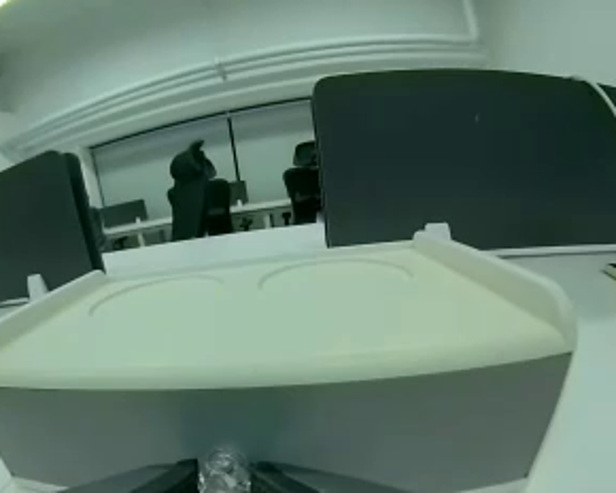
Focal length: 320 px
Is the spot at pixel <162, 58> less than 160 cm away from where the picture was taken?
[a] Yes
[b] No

b

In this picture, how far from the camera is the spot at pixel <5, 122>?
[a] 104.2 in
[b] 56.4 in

a

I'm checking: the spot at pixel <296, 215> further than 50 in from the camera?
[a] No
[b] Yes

b

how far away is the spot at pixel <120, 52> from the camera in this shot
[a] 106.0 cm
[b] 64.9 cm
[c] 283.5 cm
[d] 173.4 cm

c

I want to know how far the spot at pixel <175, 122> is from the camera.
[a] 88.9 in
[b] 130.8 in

b

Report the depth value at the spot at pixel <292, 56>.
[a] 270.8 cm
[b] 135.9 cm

a

